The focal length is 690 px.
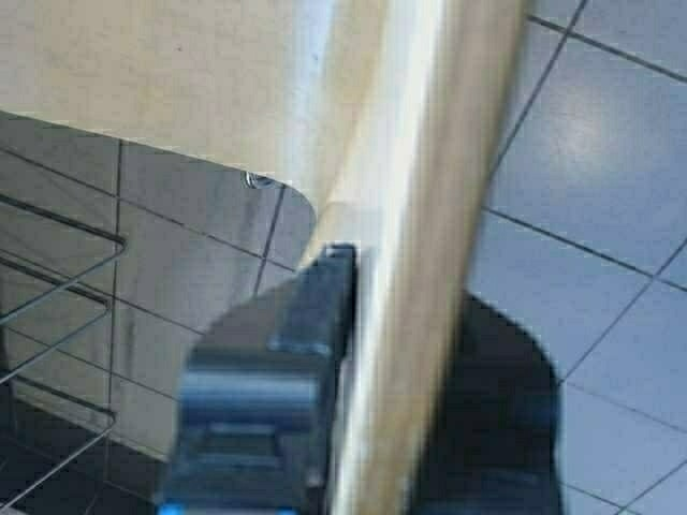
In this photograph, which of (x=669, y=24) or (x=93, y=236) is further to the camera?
(x=93, y=236)

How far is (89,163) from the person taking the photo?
111.3 cm

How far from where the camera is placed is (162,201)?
1132 mm

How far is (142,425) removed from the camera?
160.4 centimetres

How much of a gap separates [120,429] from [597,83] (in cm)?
133.8

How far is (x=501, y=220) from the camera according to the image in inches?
40.08

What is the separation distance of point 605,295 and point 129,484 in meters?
1.365

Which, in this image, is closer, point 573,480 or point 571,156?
point 571,156

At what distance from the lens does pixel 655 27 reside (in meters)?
0.800

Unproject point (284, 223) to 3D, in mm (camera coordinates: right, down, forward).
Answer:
(-140, -26, 1107)

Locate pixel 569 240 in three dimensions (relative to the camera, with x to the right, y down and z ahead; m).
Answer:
(0.287, 0.001, 1.016)

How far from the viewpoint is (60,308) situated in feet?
4.517

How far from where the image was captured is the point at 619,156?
91.3 centimetres

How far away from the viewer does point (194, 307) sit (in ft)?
4.229

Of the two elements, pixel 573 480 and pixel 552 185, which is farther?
pixel 573 480

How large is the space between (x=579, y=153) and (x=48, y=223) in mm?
903

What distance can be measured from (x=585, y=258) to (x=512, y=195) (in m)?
0.154

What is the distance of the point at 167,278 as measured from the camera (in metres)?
1.251

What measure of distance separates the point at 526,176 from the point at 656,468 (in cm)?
70.3

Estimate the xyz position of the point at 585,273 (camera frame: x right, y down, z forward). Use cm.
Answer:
(32.0, 5.0, 104.8)

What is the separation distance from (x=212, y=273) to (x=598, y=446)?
787 mm
